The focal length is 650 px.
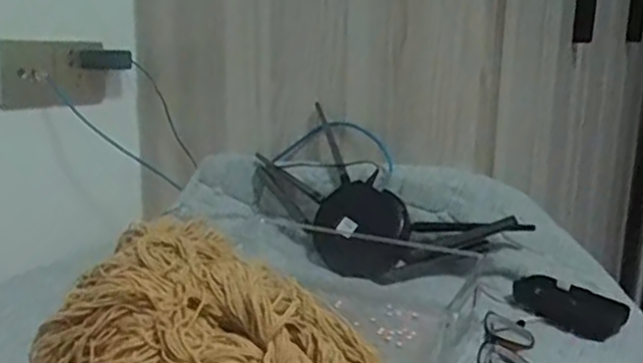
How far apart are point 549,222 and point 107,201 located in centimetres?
66.9

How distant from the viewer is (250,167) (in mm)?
907

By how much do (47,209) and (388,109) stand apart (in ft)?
1.840

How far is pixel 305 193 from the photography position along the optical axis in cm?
83.8

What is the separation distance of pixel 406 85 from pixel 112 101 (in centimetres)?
49.6

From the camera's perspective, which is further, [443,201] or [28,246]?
[28,246]

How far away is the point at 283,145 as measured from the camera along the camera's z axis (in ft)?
3.103

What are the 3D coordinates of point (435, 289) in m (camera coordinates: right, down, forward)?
(0.125, 0.118, 0.717)

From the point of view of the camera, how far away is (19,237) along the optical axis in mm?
1018

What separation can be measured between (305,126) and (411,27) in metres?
0.207

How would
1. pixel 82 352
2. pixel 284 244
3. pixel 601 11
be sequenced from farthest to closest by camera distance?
pixel 601 11 → pixel 284 244 → pixel 82 352

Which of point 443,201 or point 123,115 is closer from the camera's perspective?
point 443,201

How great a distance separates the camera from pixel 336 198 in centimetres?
81.9

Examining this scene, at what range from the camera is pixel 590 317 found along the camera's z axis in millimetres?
641

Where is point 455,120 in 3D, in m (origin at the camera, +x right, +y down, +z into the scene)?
(0.164, -0.074, 0.802)

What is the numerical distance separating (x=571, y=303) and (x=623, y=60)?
932 mm

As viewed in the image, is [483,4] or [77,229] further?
[77,229]

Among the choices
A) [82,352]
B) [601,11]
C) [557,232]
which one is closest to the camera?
[82,352]

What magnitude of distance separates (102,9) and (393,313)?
2.216 ft

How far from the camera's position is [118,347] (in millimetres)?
434

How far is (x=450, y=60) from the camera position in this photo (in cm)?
79.9

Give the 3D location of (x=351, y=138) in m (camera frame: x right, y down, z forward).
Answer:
(0.039, -0.056, 0.863)

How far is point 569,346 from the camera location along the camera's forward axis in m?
0.600
